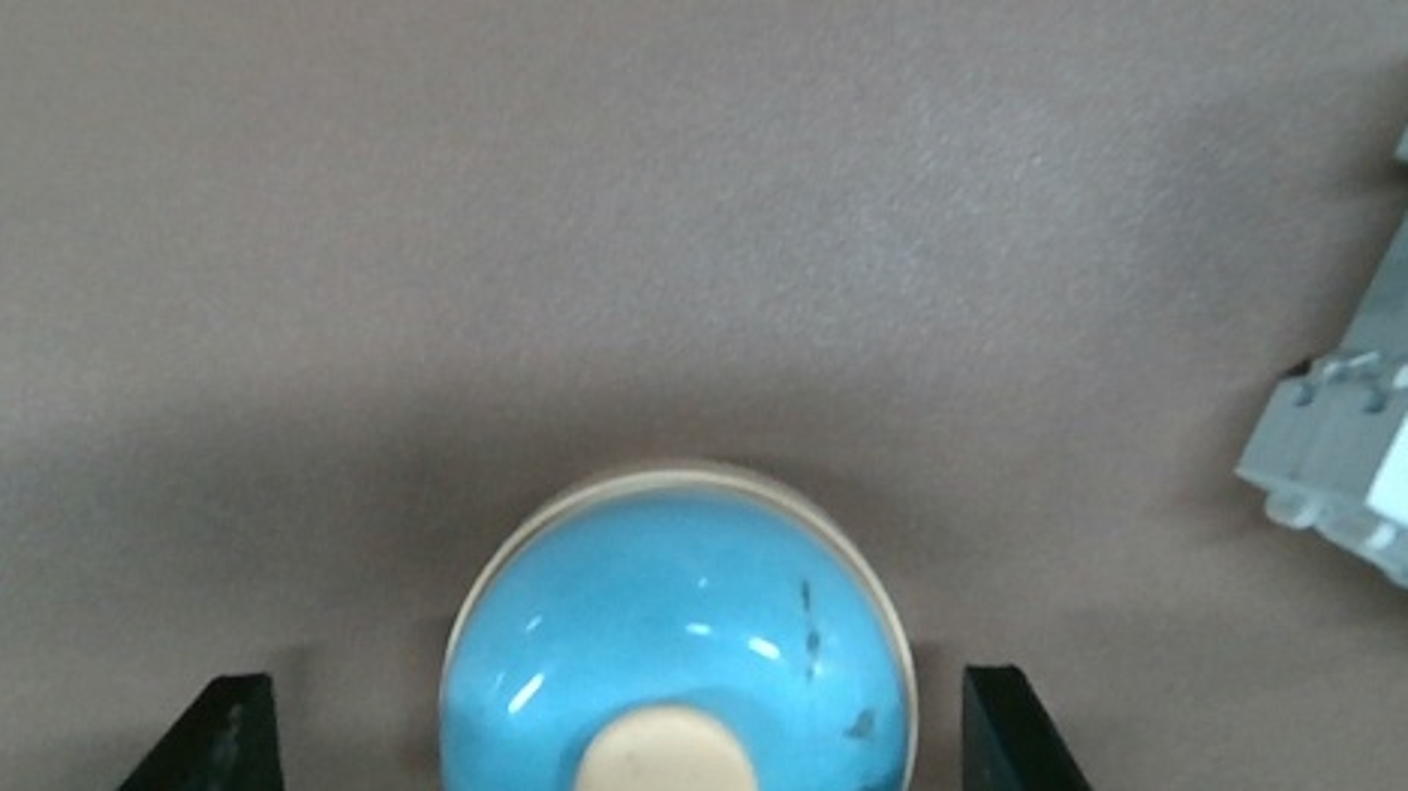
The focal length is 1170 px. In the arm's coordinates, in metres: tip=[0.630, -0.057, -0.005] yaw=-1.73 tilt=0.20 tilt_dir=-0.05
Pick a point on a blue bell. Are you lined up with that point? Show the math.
Blue bell: pixel (681, 726)
Going straight down, the gripper lands at: (618, 693)
Gap right in the image ≈ 0.010 m
Gap up in the image ≈ 0.006 m (as if seen from straight overhead; perspective puts the point's pixel below the landing spot)
Image right, in the arm's axes = (cos(yaw), sin(yaw)) = (cos(-1.73), sin(-1.73)) = (-0.159, -0.987)
Image up, in the arm's axes = (-sin(yaw), cos(yaw)) = (0.987, -0.159)
Move = gap right * image right + gap up * image up = 0.010 * (-0.159, -0.987) + 0.006 * (0.987, -0.159) = (0.004, -0.011) m
Goal = tip + move = (0.630, -0.057) + (0.004, -0.011) = (0.634, -0.068) m
Length of the move = sqrt(0.004^2 + (-0.011)^2) = 0.012 m
Lined up (within 0.02 m)? 0.012 < 0.02, so yes
